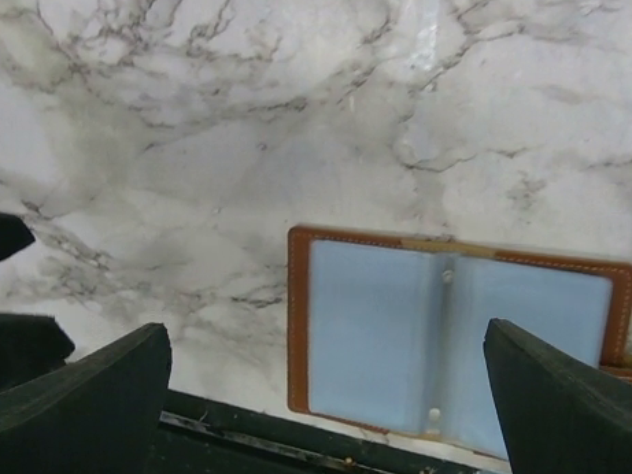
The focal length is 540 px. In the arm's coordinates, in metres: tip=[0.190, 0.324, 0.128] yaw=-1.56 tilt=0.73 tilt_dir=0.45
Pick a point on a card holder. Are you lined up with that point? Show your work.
Card holder: pixel (391, 313)
Spot straight below the gripper: (415, 258)
Error right in the picture ≈ -0.011 m
Error up in the picture ≈ -0.027 m
Picture right, in the arm's axes = (cos(yaw), sin(yaw)) = (cos(-1.56), sin(-1.56)) = (0.011, -1.000)
Picture up, in the arm's axes = (-sin(yaw), cos(yaw)) = (1.000, 0.011)
Move = error right × picture right + error up × picture up = -0.011 × (0.011, -1.000) + (-0.027) × (1.000, 0.011) = (-0.027, 0.011) m
Goal = tip + move = (0.190, 0.324) + (-0.027, 0.011) = (0.163, 0.335) m
Length of the move = √((-0.027)² + 0.011²) = 0.029 m
Lined up (within 0.02 m)? 0.029 ≥ 0.02, so no
